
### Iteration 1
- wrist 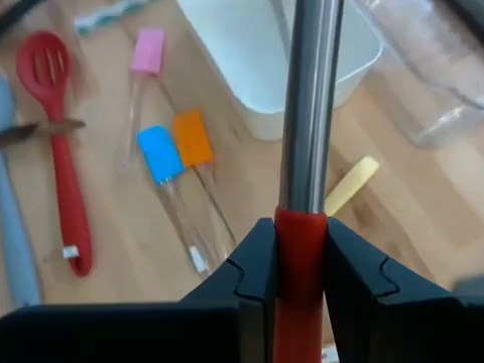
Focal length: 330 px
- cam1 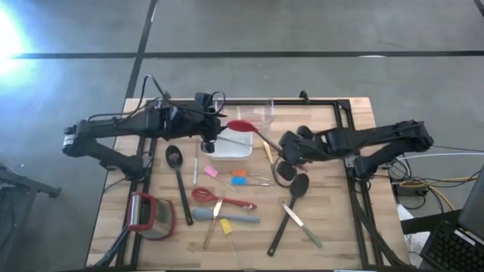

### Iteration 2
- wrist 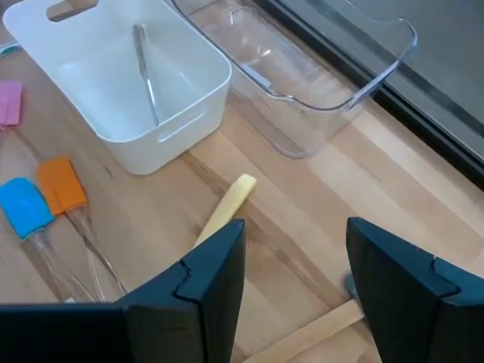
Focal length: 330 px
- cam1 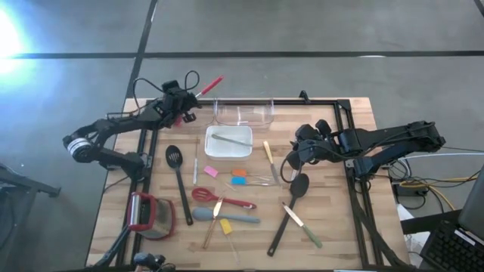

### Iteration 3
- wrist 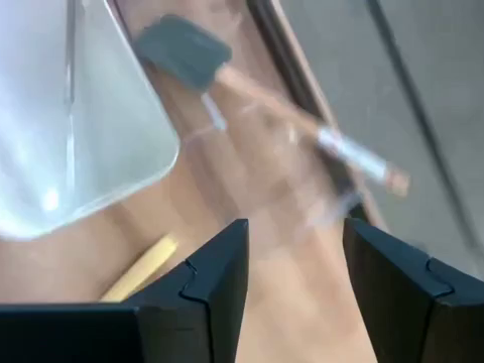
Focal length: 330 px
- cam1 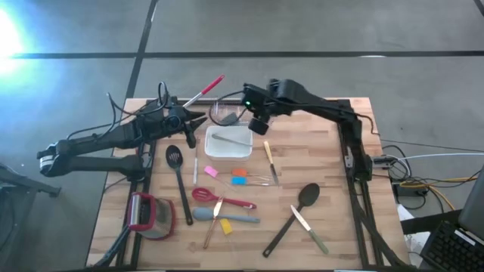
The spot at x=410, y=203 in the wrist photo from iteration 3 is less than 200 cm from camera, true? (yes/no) yes
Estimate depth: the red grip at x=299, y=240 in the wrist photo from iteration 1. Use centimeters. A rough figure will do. 9 cm
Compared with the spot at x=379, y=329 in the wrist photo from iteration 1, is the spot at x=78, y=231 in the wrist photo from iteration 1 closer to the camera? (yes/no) no
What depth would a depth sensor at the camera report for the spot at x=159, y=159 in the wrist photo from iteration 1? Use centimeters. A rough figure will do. 34 cm
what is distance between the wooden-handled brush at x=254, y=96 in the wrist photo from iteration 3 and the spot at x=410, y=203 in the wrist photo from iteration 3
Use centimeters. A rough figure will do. 143 cm
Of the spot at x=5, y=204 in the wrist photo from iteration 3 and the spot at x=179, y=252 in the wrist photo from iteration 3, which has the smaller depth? the spot at x=5, y=204 in the wrist photo from iteration 3
